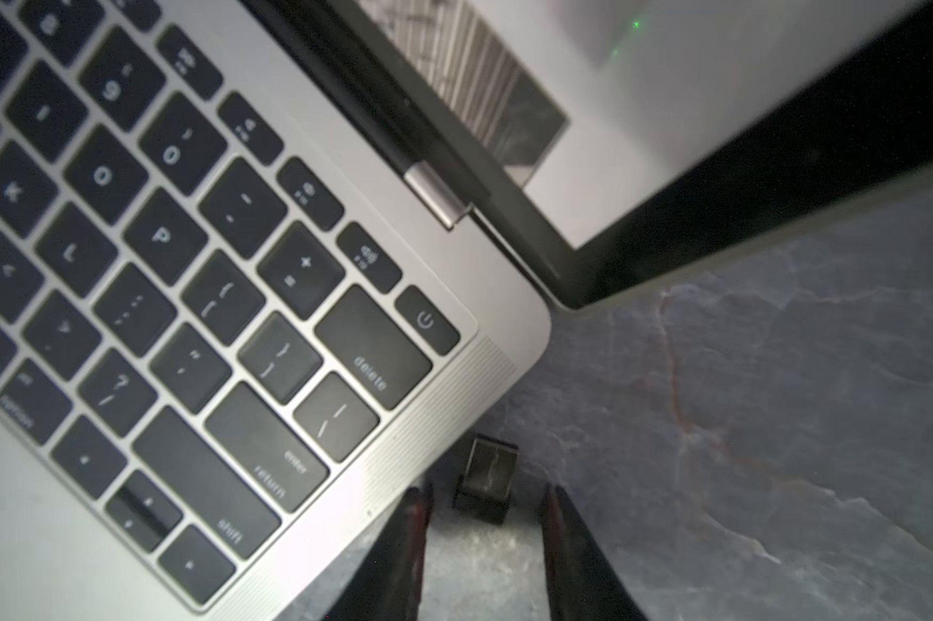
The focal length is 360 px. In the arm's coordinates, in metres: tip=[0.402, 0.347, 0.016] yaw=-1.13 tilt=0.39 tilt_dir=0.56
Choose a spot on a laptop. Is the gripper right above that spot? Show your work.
Laptop: pixel (294, 204)
Where the gripper would land: (483, 511)
Error right in the image: about -0.044 m
Error up in the image: about 0.073 m
Image right, in the arm's axes = (cos(yaw), sin(yaw)) = (cos(-1.13), sin(-1.13)) = (0.427, -0.904)
Image up, in the arm's axes = (-sin(yaw), cos(yaw)) = (0.904, 0.427)
Move = error right * image right + error up * image up = -0.044 * (0.427, -0.904) + 0.073 * (0.904, 0.427) = (0.047, 0.071) m
Target = tip + move = (0.402, 0.347) + (0.047, 0.071) = (0.449, 0.418) m
Length of the move = sqrt(0.047^2 + 0.071^2) = 0.085 m
Lined up (within 0.02 m)? 0.085 >= 0.02, so no
